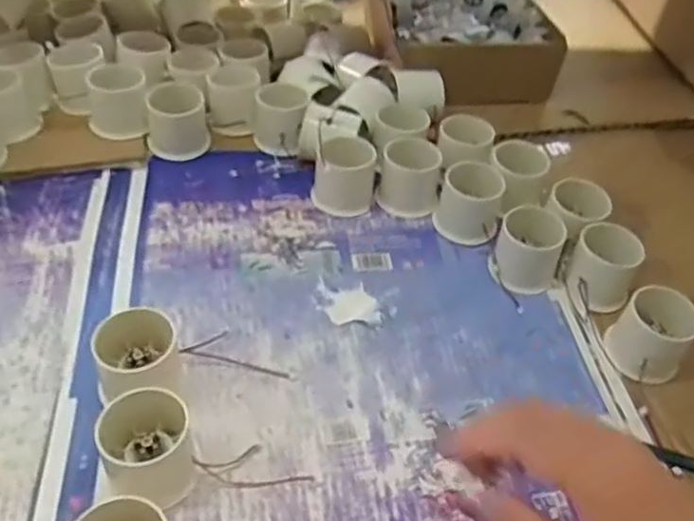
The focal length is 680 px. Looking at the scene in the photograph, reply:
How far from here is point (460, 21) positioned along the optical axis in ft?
2.23

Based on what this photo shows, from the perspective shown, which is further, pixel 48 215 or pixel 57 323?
pixel 48 215

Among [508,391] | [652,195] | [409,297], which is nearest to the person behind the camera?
[508,391]

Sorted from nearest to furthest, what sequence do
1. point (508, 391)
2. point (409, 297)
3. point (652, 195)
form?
point (508, 391), point (409, 297), point (652, 195)

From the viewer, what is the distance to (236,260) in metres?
0.55

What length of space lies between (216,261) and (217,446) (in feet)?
0.53

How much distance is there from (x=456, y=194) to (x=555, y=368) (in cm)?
16.6

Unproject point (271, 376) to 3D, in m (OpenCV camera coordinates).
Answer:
(-0.052, 0.081, 0.485)

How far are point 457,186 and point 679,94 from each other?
389 mm

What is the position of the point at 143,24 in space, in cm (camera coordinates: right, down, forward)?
(-22.3, -26.0, 75.2)

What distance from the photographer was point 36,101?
0.66 metres

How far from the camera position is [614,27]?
35.72 inches

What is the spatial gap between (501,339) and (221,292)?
0.22 m

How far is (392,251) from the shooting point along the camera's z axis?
1.875 feet

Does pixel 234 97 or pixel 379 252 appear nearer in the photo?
pixel 379 252

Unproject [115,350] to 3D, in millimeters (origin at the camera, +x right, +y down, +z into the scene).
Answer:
(-154, 59, 462)

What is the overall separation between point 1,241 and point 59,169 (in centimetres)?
9.6

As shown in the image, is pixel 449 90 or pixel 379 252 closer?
pixel 379 252

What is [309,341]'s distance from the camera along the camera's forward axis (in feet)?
1.66

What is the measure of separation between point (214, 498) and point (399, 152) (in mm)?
333

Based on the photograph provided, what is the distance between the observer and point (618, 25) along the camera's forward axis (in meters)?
0.90

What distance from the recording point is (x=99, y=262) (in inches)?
21.24

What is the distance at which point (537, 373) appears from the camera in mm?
493
